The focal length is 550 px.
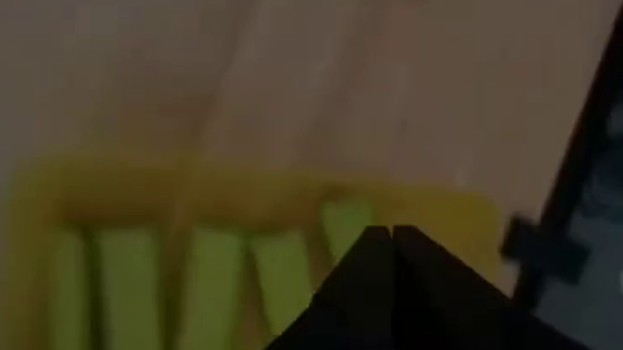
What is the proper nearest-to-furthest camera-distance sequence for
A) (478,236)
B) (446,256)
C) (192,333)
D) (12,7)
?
(446,256) → (12,7) → (192,333) → (478,236)

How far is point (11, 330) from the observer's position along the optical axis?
0.25 meters

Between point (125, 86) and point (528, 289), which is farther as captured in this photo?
point (528, 289)

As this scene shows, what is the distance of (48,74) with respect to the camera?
0.23 m

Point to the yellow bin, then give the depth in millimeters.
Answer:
[178,183], 253 millimeters

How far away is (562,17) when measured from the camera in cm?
29.5

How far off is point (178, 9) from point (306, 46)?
60 millimetres

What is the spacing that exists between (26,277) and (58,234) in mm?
22

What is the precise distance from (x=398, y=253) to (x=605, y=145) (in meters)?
0.28

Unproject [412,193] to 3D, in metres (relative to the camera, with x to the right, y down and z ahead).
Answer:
(0.053, 0.010, 0.288)

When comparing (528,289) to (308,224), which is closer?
(308,224)

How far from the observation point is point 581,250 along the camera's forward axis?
320 millimetres

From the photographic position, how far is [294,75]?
0.855 ft

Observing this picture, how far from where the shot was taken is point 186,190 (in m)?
0.25

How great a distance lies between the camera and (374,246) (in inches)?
3.67

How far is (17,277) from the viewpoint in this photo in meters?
0.24

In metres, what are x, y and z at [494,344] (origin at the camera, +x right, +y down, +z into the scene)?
(0.020, 0.019, 0.061)
